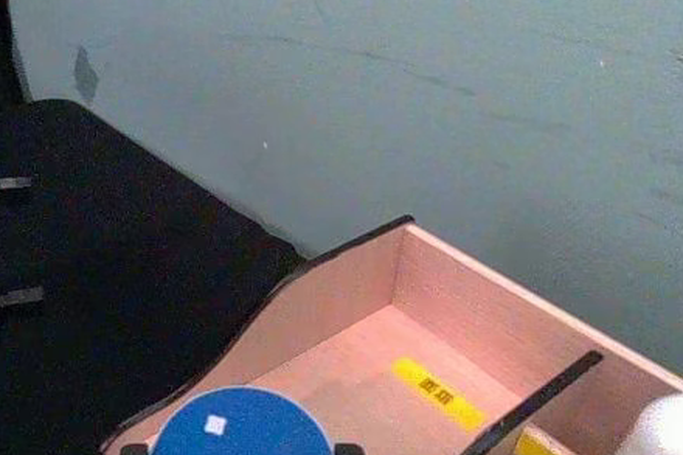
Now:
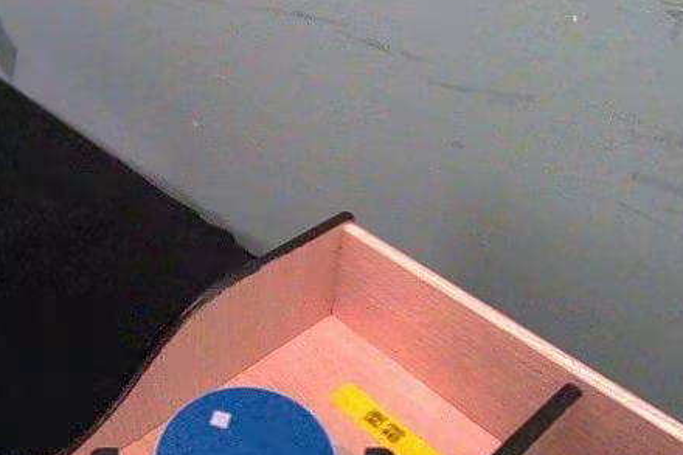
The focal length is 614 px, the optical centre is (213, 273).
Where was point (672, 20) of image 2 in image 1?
[681, 66]
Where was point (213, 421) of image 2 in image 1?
moved
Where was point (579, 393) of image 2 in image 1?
[600, 358]
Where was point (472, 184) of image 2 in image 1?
[514, 198]
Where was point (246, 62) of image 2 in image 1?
[316, 93]
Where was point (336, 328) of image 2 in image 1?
[395, 313]
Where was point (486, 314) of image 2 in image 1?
[524, 296]
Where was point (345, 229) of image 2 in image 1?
[407, 228]
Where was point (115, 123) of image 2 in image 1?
[188, 144]
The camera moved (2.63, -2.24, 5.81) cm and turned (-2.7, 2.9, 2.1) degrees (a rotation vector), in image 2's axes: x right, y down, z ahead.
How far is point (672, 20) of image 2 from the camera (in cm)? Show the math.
Same point in image 1: (681, 66)
Lens distortion: small
Corrected for the turn = (681, 66) rotated by (2.7, -2.9, -2.1) degrees = (633, 25)
Shift in x = 633 − 672 = -39 px
Pixels from centre = 633 − 213 = 420 px
Depth = (focal length × move right − pixels from centre × move ahead) ÷ shift = (614 × 2.63 − 420 × 5.81) ÷ (-39) = (1614.82 − 2440.2) ÷ (-39) = -825.38 ÷ (-39) = 21.2 cm
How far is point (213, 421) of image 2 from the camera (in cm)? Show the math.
Same point in image 1: it moved, so can't triangulate
Depth by eye ≈ 18.2 cm
